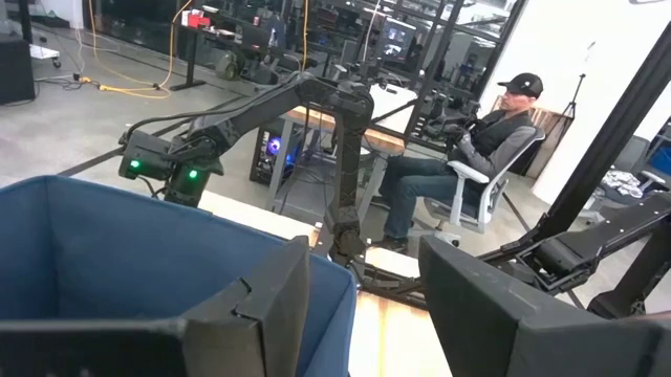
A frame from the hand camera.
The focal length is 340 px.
<question>depth from camera for the person at x=493, y=136
I need it in feet. Roughly is fine.</question>
<answer>The depth of the person at x=493, y=136 is 6 feet.</answer>
<question>Okay, how far behind pixel x=123, y=339 does pixel x=93, y=108 sit in feet? Roughly is fine.</question>
<answer>Taking pixel x=123, y=339 as the reference, pixel x=93, y=108 is farther away by 10 feet.</answer>
<question>Which is closer to the camera if you compare pixel x=514, y=23 and pixel x=146, y=246?</question>
<answer>Of the two, pixel x=514, y=23 and pixel x=146, y=246, the one nearest the camera is pixel x=146, y=246.</answer>
<question>Between pixel x=74, y=110 and pixel x=451, y=313, what's closest to the camera?</question>
<answer>For pixel x=74, y=110 versus pixel x=451, y=313, closer to the camera is pixel x=451, y=313.</answer>
<question>How far is pixel x=123, y=339 from the person at x=493, y=136 in feet? Roughly is fine.</question>
<answer>The actual distance between pixel x=123, y=339 and the person at x=493, y=136 is close to 7 feet.</answer>
<question>How far is it from pixel x=93, y=108 over to pixel x=514, y=23 in feet? Roughly is fine.</question>
<answer>The straight-line distance between pixel x=93, y=108 and pixel x=514, y=23 is 15 feet.</answer>
